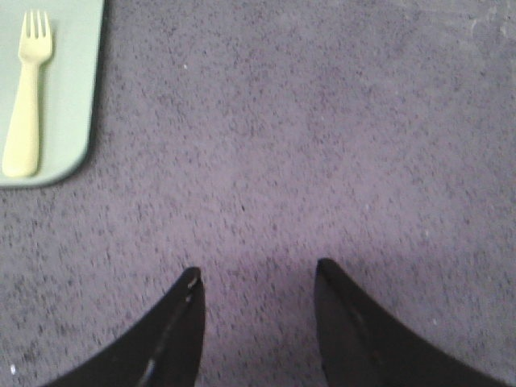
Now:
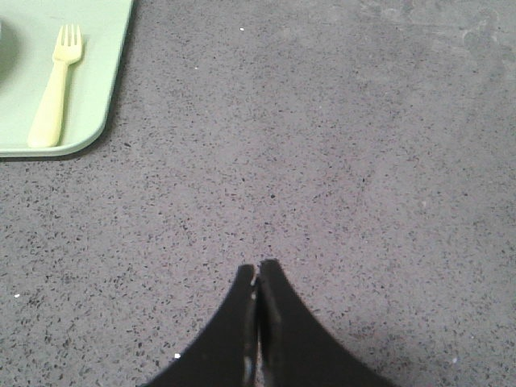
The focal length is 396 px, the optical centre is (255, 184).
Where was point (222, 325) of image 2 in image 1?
on the gripper
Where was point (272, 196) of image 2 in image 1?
[274, 228]
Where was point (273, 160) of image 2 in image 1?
[274, 184]
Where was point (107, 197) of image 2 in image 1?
[97, 233]
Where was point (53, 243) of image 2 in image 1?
[43, 289]
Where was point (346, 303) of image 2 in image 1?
hidden
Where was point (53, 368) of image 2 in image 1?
out of view
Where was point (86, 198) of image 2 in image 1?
[74, 234]
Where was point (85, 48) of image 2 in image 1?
[55, 40]
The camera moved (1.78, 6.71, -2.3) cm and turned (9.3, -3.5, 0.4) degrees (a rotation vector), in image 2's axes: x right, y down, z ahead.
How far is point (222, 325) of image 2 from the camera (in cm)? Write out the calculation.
Match in image 1: it moves with the camera, so can't triangulate
Depth by eye ≈ 8.1 cm
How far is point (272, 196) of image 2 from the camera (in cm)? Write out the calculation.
Match in image 1: (274, 228)
Lens distortion: small
Corrected for the turn = (274, 228) rotated by (-9.3, 3.5, -0.4) degrees = (300, 295)
Parallax in y = 295 - 196 = 99 px
Pixels from centre = 295 - 184 = 111 px
Depth = (focal length * move down - pixels from centre * move ahead) / parallax = (396 * 6.71 - 111 * (-2.3)) / 99 = (2657.16 - (-255.3)) / 99 = 2912.46 / 99 = 29.4 cm
